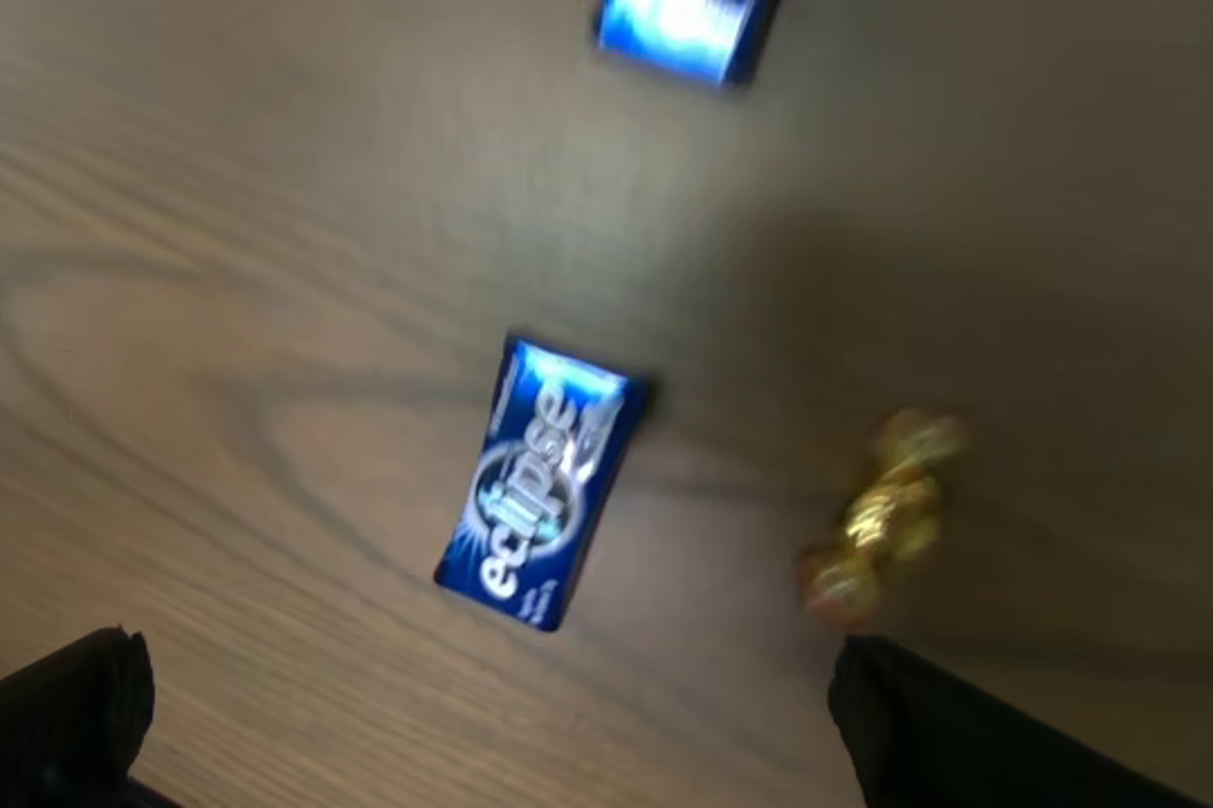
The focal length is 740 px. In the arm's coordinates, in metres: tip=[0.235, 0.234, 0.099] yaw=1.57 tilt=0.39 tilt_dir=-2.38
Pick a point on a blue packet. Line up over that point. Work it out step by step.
Blue packet: at (542, 485)
Spot straight below the gripper: (604, 462)
Offset right in the image ~ -0.015 m
Offset up in the image ~ -0.008 m
Image right, in the arm's axes = (cos(yaw), sin(yaw)) = (cos(1.57), sin(1.57)) = (0.001, 1.000)
Image up, in the arm's axes = (-sin(yaw), cos(yaw)) = (-1.000, 0.001)
Move = offset right * image right + offset up * image up = -0.015 * (0.001, 1.000) + (-0.008) * (-1.000, 0.001) = (0.008, -0.015) m
New position = tip + move = (0.235, 0.234) + (0.008, -0.015) = (0.243, 0.219) m
Length of the move = sqrt(0.008**2 + (-0.015)**2) = 0.017 m
Lined up before moving (within 0.02 m)? 0.017 < 0.02, so yes
